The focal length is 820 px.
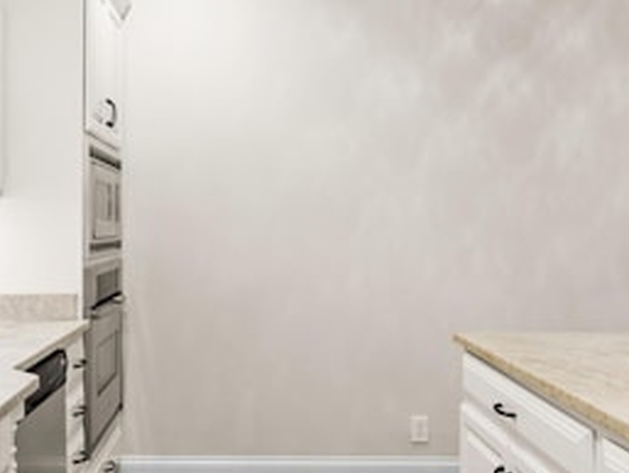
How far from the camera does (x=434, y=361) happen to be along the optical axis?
158 inches

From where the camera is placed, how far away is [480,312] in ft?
13.2

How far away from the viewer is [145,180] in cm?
390

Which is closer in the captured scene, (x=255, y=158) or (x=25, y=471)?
(x=25, y=471)

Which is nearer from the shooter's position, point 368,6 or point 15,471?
point 15,471

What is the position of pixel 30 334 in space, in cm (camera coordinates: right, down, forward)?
(-93, 32, 261)

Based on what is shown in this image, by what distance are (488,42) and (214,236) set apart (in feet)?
5.23

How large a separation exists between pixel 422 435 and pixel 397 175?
49.2 inches

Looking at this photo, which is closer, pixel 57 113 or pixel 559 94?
pixel 57 113

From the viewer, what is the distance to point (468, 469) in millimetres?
2625

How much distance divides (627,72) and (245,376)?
2.32 meters

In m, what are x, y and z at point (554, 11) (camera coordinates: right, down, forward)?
(1.12, -1.06, 4.09)

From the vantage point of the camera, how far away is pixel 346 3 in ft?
13.1

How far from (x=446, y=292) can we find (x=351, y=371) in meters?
0.59

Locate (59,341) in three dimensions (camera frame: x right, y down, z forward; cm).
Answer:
(-81, 33, 252)

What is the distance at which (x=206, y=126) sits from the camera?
12.9 feet

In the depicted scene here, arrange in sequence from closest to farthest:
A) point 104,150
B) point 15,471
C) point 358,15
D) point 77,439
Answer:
point 15,471 → point 77,439 → point 104,150 → point 358,15

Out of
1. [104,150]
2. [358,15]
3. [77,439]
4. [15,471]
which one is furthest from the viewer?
[358,15]

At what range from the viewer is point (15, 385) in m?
1.84

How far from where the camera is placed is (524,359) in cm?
227

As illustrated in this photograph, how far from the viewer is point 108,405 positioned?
11.1 feet

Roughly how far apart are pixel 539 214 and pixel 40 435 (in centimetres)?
268

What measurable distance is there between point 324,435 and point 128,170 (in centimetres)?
158
